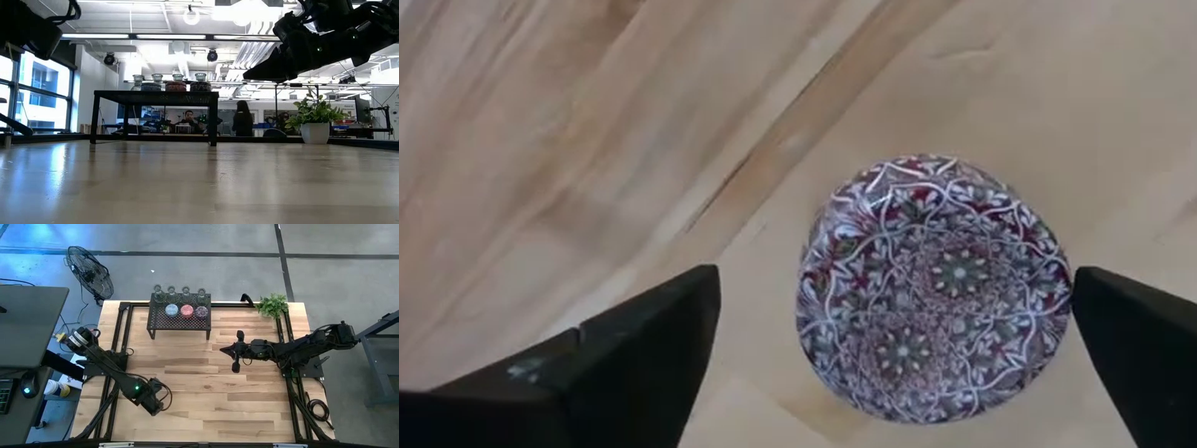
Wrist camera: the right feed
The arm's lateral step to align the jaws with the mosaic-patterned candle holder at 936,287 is 10 mm right.
